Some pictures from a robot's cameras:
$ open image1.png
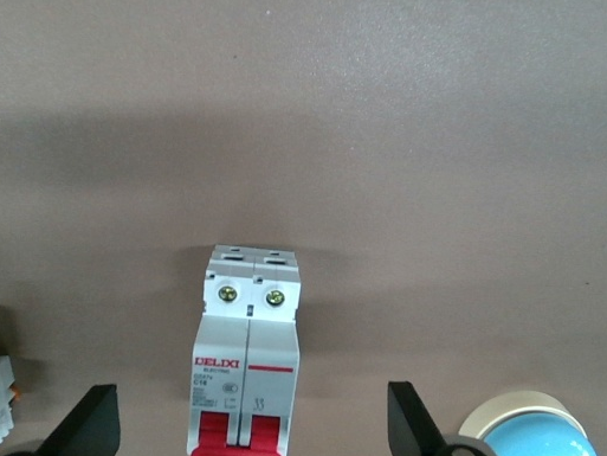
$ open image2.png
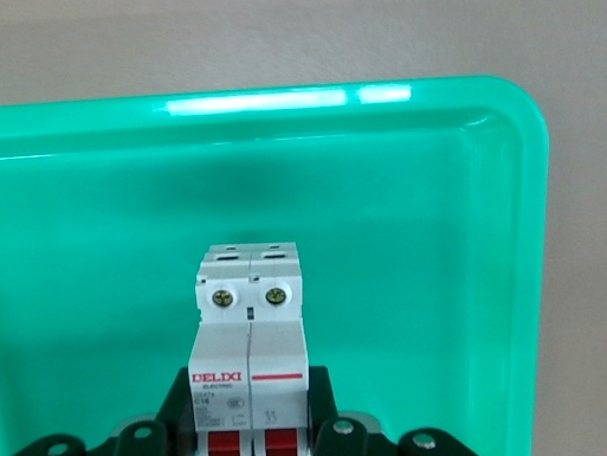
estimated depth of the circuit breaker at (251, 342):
144mm
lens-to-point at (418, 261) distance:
266mm
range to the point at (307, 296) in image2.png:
264mm
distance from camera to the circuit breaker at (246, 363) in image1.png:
155mm
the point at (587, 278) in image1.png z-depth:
227mm
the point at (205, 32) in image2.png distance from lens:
230mm
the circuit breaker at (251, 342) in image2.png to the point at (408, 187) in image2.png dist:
146mm
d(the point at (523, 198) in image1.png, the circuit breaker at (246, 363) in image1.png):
146mm
